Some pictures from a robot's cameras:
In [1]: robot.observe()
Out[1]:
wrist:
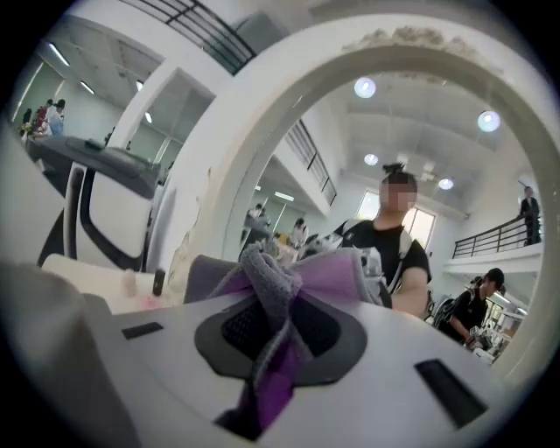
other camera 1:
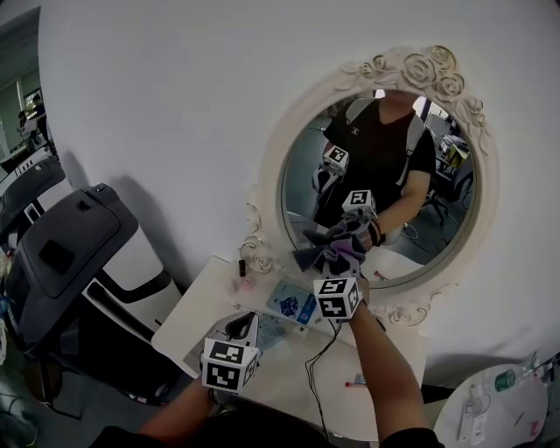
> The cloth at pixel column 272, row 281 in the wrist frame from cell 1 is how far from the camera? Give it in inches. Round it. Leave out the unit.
3
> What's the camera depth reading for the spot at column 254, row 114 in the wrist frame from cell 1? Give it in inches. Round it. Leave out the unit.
8
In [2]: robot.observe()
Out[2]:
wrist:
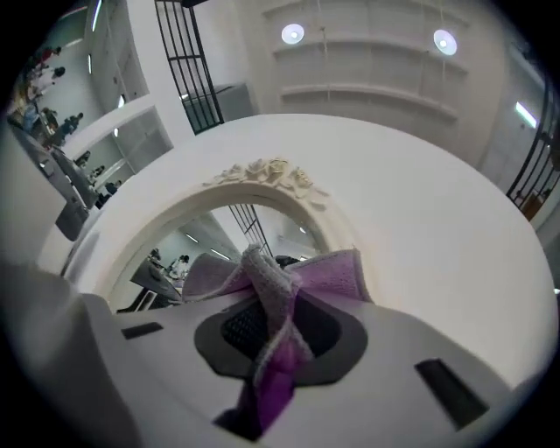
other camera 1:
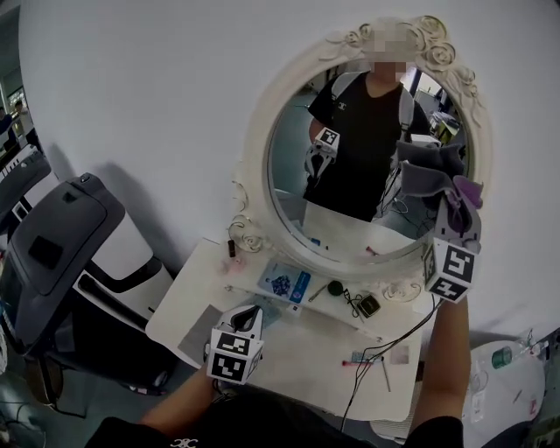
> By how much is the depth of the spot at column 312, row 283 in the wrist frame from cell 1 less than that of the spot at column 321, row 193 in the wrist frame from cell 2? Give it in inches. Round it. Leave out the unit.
4
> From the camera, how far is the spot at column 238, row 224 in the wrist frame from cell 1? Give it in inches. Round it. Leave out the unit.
9
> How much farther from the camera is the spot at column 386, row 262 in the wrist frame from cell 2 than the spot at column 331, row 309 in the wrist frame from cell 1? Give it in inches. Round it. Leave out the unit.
2
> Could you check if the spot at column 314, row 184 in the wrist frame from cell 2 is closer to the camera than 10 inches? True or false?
true
